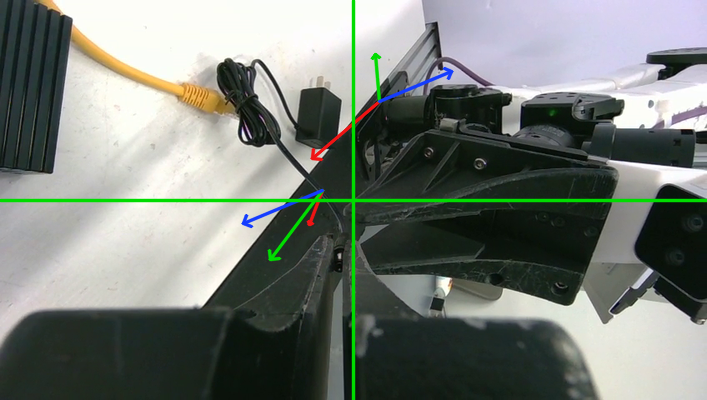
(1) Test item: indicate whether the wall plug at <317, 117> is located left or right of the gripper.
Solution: left
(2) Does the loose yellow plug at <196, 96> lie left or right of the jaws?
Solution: left
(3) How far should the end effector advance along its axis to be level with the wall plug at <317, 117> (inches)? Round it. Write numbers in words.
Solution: seven inches
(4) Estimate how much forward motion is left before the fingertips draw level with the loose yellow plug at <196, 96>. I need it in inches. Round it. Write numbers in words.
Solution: four inches
